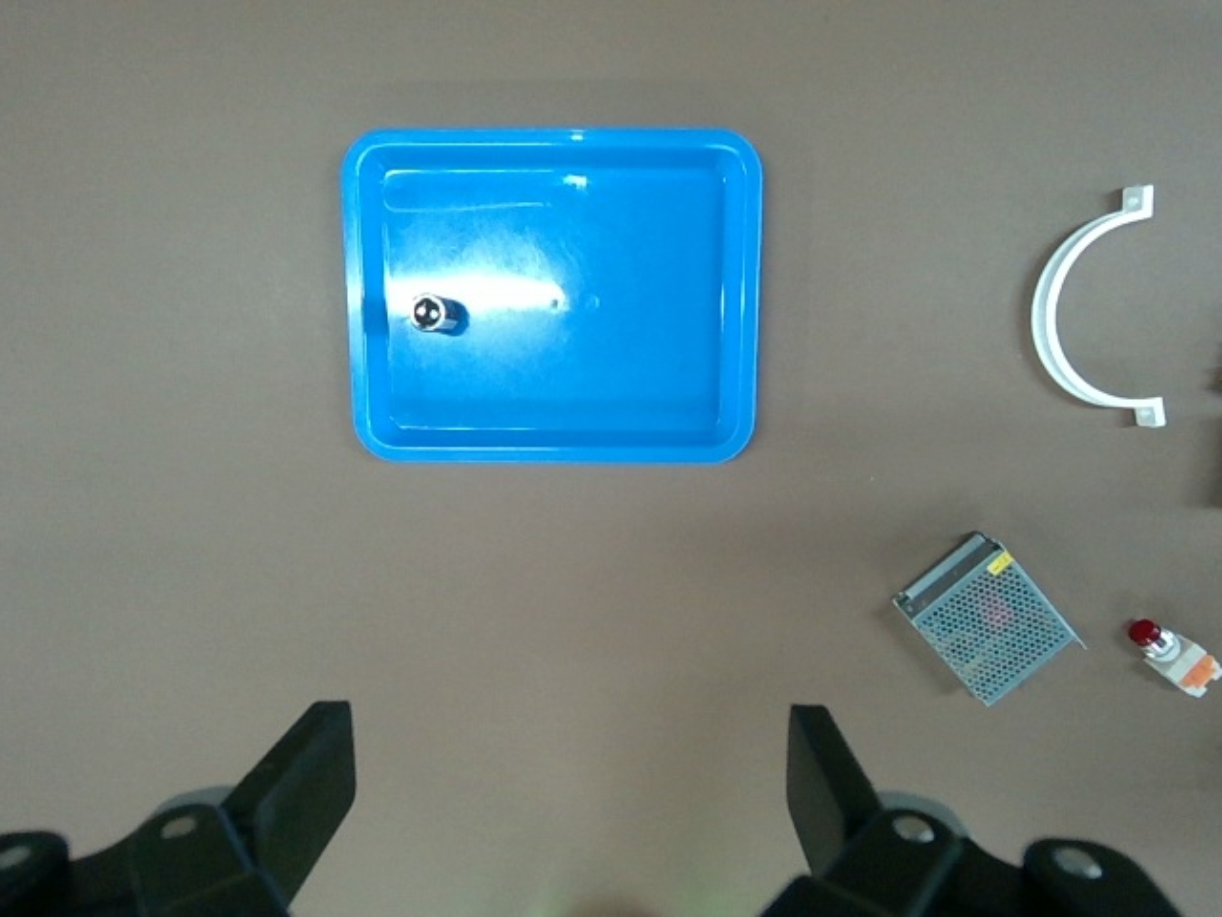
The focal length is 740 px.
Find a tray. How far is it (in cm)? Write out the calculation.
Pixel: (575, 383)
Edge pixels: (349, 293), (759, 297)
Span in pixels = sqrt((759 - 349)^2 + (297 - 293)^2) = 410 px
Actual span ≈ 33.4 cm
Distance from the camera = focal length * actual span / span in pixels = 740 * 33.4 / 410 = 60.3 cm
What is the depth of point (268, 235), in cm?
61.8
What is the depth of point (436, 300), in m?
0.574
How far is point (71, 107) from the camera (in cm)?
60.2
